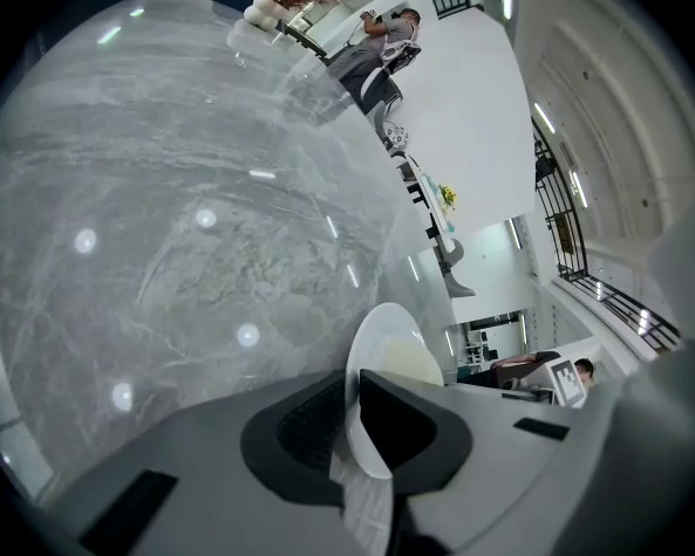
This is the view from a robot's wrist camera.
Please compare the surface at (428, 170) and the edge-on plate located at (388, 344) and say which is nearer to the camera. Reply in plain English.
Looks like the edge-on plate located at (388, 344).
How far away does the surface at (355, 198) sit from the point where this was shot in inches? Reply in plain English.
7.9in from the camera.
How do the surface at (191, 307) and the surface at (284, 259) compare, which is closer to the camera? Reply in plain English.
The surface at (191, 307) is closer to the camera.
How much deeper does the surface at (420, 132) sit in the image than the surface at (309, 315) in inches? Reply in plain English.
83.3in, approximately.
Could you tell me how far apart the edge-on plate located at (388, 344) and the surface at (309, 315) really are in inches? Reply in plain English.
About 3.1in.
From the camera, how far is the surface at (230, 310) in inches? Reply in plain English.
2.9in.
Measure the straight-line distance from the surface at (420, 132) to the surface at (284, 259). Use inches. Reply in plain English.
131.1in or so.
